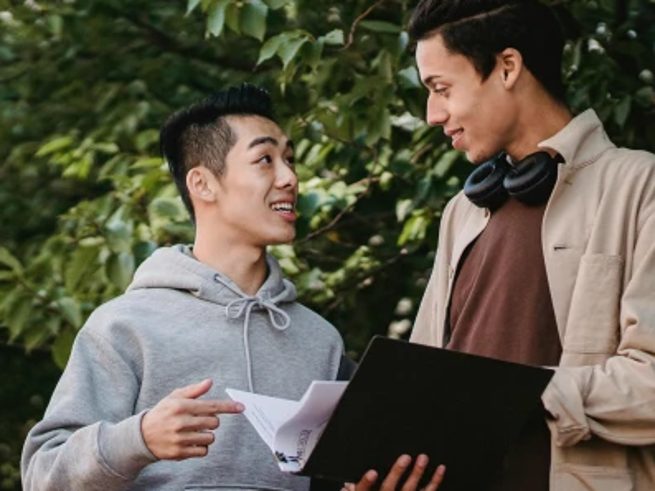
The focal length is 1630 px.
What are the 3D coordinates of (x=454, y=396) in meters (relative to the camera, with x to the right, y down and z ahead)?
(0.22, 0.26, 2.80)

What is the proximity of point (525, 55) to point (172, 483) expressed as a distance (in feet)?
3.69

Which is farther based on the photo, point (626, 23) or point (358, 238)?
point (358, 238)

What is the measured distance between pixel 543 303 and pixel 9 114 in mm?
6992

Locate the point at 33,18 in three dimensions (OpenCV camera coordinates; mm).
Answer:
(-1632, -1261, 9071)

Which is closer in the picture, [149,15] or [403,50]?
[403,50]

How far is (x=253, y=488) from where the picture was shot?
3.40m

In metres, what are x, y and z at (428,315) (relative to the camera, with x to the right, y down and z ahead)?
(0.21, 0.14, 3.36)

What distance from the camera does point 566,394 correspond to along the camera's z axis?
2788 mm

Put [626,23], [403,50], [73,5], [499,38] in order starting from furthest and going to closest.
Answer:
[73,5] → [626,23] → [403,50] → [499,38]

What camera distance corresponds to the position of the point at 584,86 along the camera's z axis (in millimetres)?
6641

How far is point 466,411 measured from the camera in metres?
2.82

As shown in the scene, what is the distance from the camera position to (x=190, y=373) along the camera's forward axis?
3434 millimetres

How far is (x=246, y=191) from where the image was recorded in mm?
3640

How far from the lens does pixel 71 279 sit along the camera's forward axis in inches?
249

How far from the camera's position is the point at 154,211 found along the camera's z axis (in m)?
6.47

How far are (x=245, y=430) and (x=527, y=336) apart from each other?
738 millimetres

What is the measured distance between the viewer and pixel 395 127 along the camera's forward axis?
271 inches

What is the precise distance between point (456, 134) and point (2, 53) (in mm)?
7076

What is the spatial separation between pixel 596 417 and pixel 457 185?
160 inches

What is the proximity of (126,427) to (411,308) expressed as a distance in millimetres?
8009

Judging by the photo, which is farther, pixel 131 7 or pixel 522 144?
pixel 131 7

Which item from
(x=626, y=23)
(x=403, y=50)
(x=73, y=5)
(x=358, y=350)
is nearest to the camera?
(x=403, y=50)
